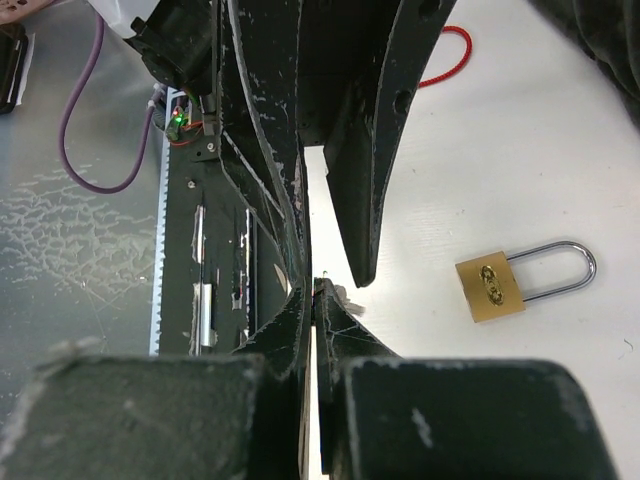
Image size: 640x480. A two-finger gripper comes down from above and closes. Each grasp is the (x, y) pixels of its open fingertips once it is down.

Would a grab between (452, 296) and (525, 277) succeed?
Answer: Yes

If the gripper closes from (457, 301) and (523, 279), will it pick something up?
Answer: Yes

